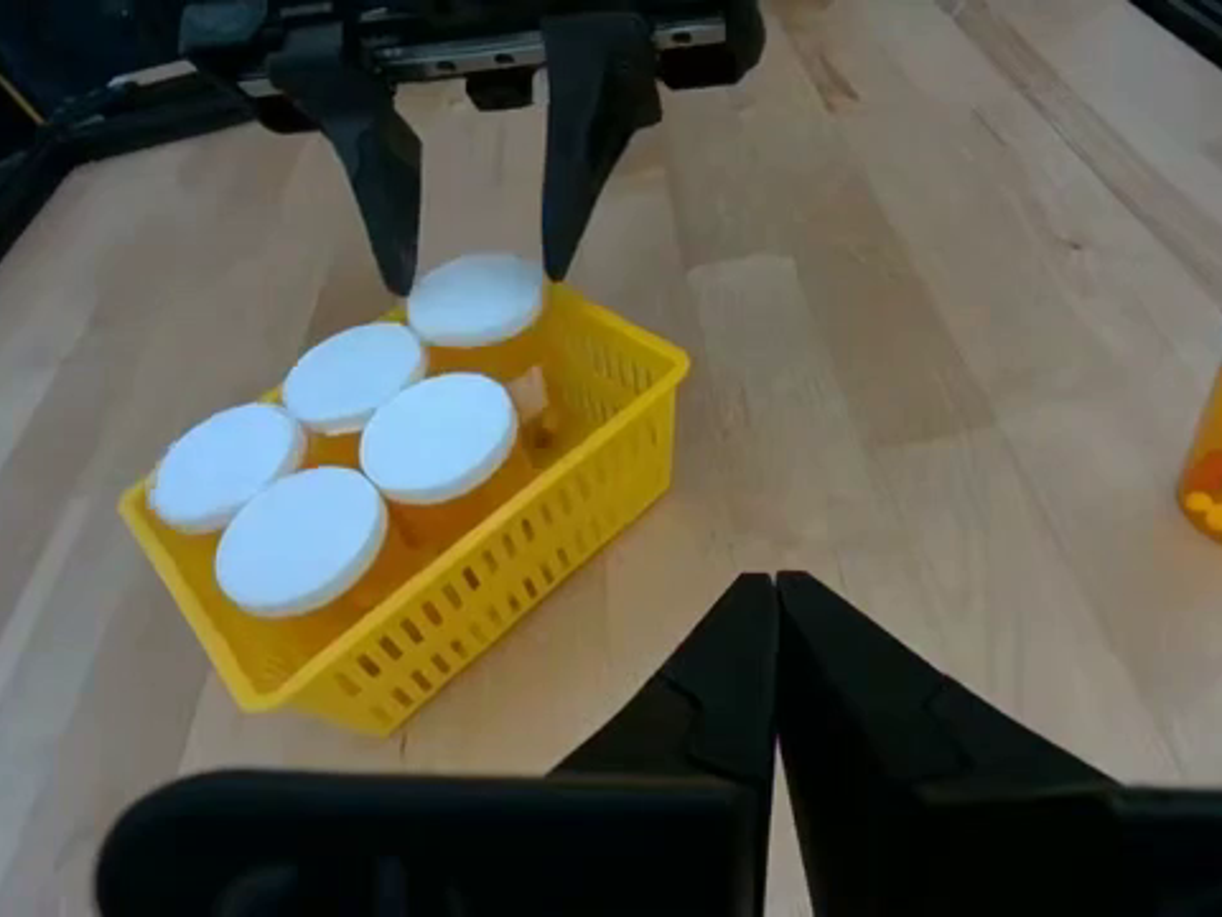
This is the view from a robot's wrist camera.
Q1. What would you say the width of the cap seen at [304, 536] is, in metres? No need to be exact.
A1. about 0.04 meters

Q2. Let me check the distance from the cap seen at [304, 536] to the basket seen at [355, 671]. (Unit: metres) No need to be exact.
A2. about 0.04 meters

